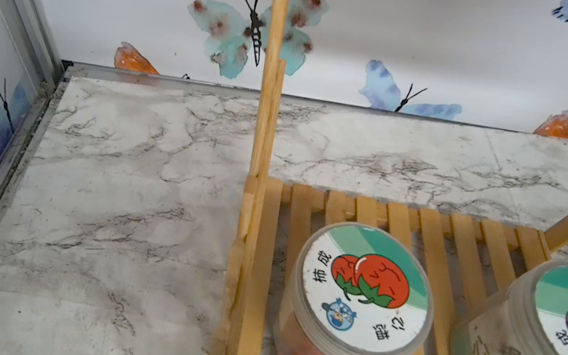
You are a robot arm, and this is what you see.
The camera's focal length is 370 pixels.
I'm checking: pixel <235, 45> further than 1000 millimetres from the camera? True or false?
False.

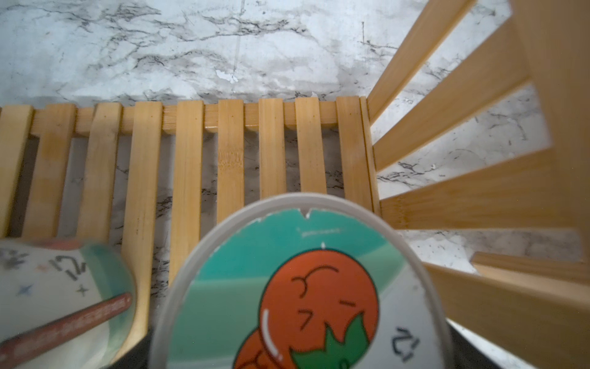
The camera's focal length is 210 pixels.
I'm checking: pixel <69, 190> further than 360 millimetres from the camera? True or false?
False.

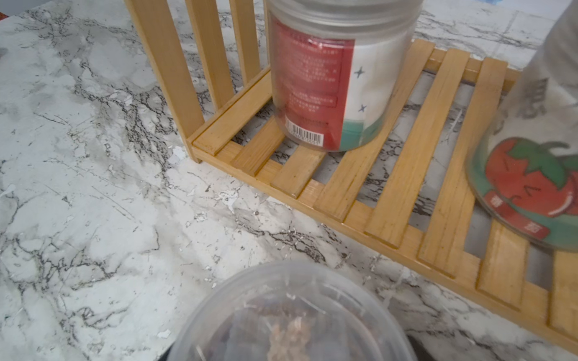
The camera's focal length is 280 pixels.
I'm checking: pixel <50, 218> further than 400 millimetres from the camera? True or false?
False.

